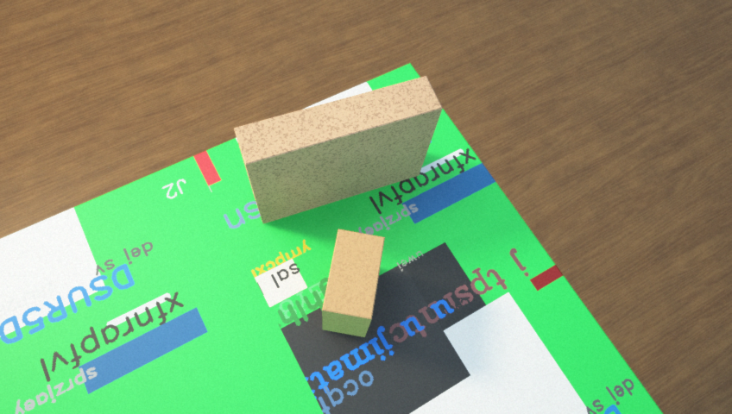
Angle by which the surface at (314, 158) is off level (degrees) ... 90
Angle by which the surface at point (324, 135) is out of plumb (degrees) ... 89
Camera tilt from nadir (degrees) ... 24
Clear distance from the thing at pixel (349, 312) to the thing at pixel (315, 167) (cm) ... 5.7
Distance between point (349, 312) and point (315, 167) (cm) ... 12.7
